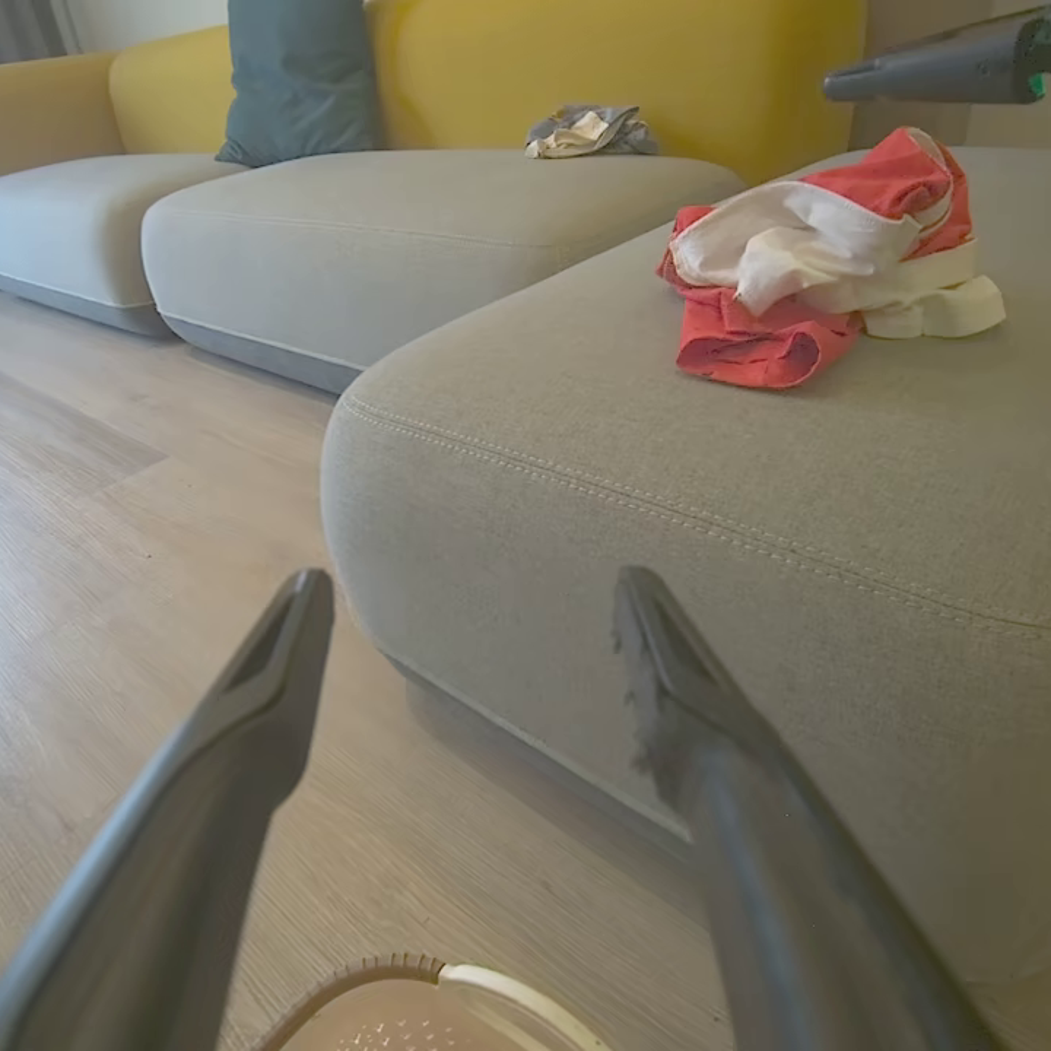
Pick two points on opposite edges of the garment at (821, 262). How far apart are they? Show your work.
Real size ≈ 10.4 cm
Edge pixels: (797, 179), (846, 349)
Apparent size = √((846 − 797)² + (349 − 179)²) = 177 px
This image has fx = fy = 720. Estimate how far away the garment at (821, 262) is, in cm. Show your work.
Distance = focal length × real size ÷ apparent size = 720 × 10.4 ÷ 177 = 42.3 cm
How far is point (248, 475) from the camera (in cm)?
114.4
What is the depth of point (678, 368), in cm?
45.5
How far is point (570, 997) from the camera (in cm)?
49.3
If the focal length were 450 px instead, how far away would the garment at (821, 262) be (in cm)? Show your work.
Distance = focal length × real size ÷ apparent size = 450 × 10.4 ÷ 177 = 26.4 cm
